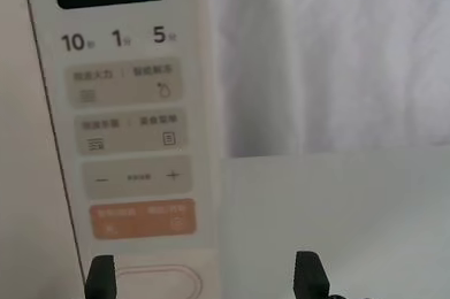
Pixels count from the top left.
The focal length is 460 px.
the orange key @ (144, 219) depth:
25.2 centimeters
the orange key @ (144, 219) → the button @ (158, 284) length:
4.6 centimeters
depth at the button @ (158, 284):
26.8 centimeters
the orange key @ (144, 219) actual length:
5.8 centimeters
